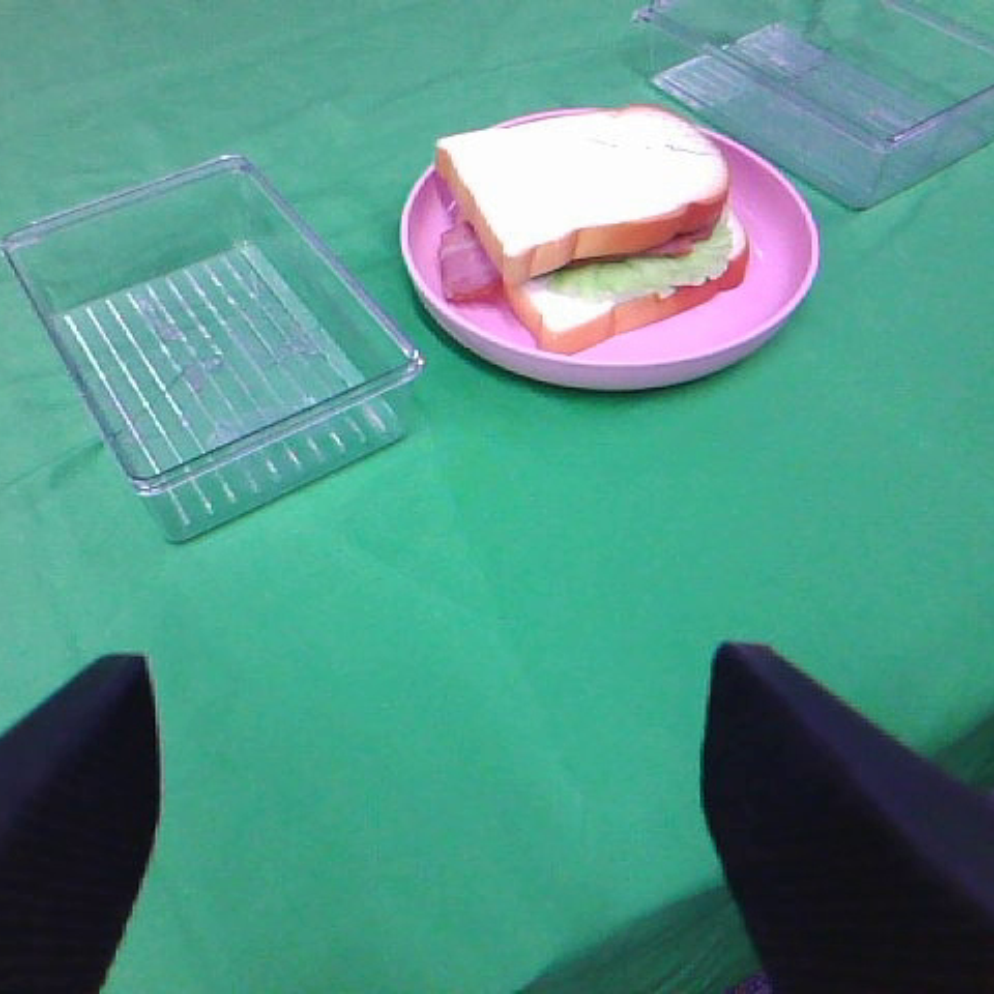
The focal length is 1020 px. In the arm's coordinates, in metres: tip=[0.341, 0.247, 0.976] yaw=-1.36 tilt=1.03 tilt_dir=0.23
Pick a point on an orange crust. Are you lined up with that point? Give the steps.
Orange crust: pixel (649, 309)
Spot straight below the gripper: below the picture
Gap right in the picture ~ 0.109 m
Gap up in the picture ~ 0.318 m
Picture right, in the arm's axes = (cos(yaw), sin(yaw)) = (cos(-1.36), sin(-1.36)) = (0.209, -0.978)
Picture up, in the arm's axes = (-sin(yaw), cos(yaw)) = (0.978, 0.209)
Move = gap right * picture right + gap up * picture up = 0.109 * (0.209, -0.978) + 0.318 * (0.978, 0.209) = (0.334, -0.040) m
New position = tip + move = (0.341, 0.247) + (0.334, -0.040) = (0.675, 0.207) m
Length of the move = sqrt(0.334**2 + (-0.040)**2) = 0.336 m
Lined up (within 0.02 m)? 0.336 >= 0.02, so no
